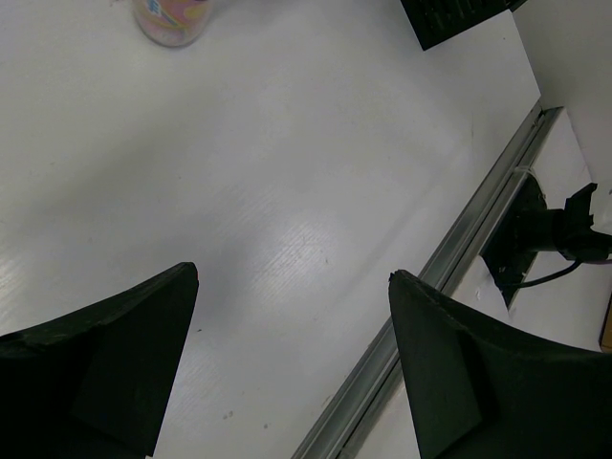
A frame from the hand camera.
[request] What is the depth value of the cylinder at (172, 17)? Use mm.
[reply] 254
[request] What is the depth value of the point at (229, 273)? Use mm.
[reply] 319
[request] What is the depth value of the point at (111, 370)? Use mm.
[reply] 87
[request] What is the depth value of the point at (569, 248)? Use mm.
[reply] 490
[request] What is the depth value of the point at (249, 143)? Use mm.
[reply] 331
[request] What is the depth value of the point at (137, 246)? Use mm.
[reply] 277
